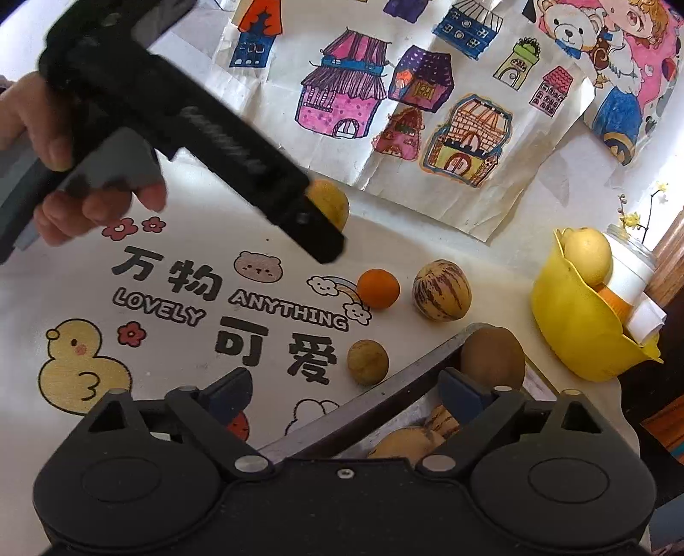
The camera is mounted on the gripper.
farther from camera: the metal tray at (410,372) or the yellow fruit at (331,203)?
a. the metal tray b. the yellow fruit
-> b
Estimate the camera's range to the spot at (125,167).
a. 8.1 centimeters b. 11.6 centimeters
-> b
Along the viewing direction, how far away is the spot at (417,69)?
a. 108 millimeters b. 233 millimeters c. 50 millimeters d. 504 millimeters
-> b
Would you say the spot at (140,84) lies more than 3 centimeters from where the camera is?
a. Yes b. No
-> a
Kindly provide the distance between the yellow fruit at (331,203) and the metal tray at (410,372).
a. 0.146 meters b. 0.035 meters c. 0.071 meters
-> a
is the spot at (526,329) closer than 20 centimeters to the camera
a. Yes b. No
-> b
